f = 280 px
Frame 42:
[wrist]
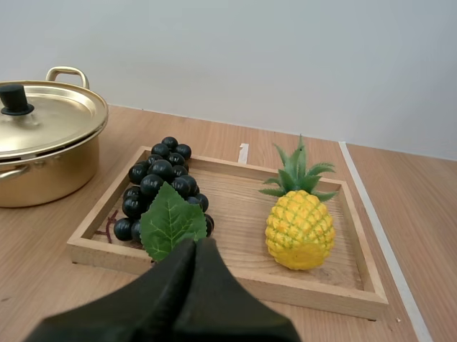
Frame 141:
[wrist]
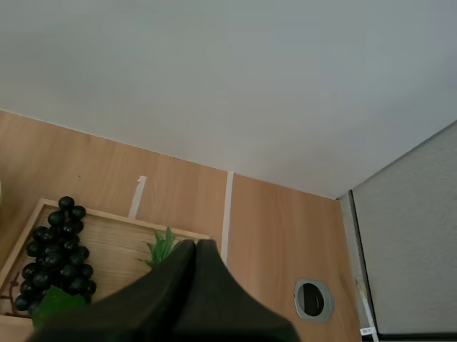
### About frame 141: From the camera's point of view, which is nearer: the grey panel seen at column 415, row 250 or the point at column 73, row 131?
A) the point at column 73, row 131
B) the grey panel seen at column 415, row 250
B

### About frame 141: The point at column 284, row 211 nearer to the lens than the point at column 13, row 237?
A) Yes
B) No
B

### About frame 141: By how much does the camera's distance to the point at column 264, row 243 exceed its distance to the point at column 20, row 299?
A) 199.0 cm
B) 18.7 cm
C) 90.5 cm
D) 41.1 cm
B

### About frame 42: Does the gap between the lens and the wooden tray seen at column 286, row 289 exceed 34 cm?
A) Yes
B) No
B

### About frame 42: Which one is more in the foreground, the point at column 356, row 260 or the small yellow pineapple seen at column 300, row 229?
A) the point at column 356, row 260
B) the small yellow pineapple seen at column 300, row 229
B

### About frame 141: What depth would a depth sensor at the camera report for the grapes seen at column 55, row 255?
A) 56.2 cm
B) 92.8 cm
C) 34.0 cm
C

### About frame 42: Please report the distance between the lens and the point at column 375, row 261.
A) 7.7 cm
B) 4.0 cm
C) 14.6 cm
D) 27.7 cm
D

